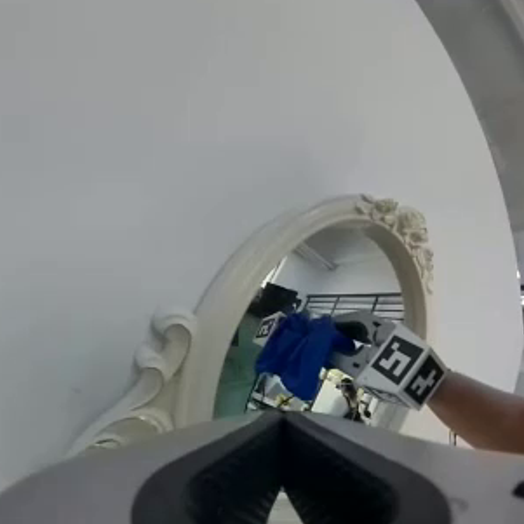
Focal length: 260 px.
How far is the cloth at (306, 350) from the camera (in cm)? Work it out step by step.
Actual span ~ 13.0 cm
Endpoints: (284, 387), (328, 315)
Span in pixels = sqrt((328 - 284)**2 + (387 - 315)**2) = 84 px
Distance = focal length * actual span / span in pixels = 260 * 13.0 / 84 = 40.2 cm
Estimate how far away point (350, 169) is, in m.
0.502
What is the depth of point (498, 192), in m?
1.141
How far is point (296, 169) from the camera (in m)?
0.435
